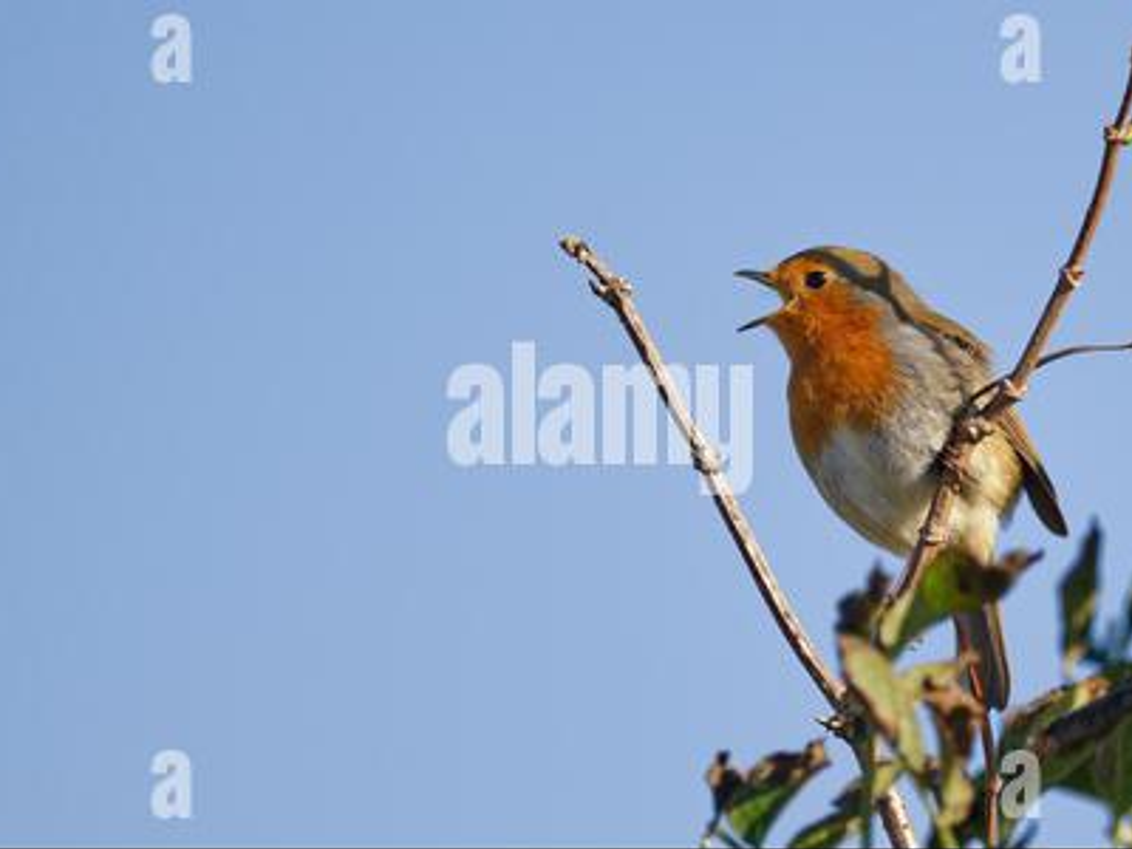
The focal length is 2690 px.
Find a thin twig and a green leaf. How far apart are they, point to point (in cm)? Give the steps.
Thin twig: pixel (737, 522), depth ≈ 82.5 cm
Green leaf: pixel (949, 737), depth ≈ 60.9 cm
Gap in the image plane ≈ 5.7 cm
Depth gap = 82.5 − 60.9 = 21.6 cm
Distance = √(gap in the image plane² + depth gap²) = √(5.7² + 21.6²) = 22.3 cm
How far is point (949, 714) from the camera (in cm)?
61.1
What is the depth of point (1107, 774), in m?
0.625
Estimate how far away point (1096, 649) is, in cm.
61.9
